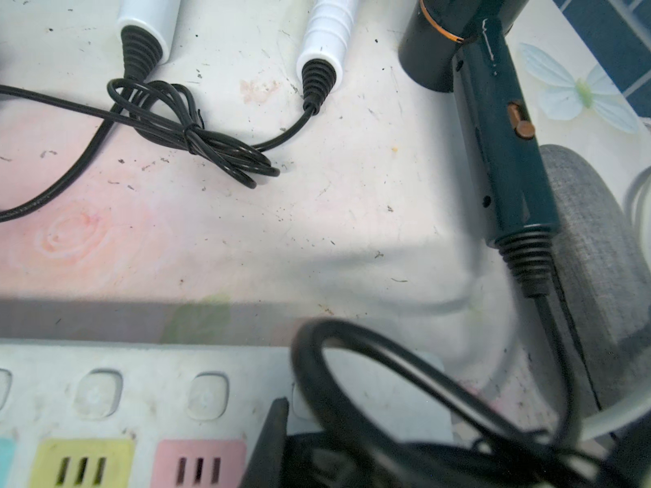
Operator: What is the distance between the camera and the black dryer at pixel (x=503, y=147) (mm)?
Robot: ~158 millimetres
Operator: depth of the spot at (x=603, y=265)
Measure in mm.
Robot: ~148 millimetres
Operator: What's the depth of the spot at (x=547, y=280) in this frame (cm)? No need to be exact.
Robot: ~14 centimetres
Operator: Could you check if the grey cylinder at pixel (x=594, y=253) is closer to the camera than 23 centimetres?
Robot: yes
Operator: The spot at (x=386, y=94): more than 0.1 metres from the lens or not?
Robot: yes
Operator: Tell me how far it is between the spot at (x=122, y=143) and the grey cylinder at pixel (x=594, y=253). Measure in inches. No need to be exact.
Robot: ~11 inches
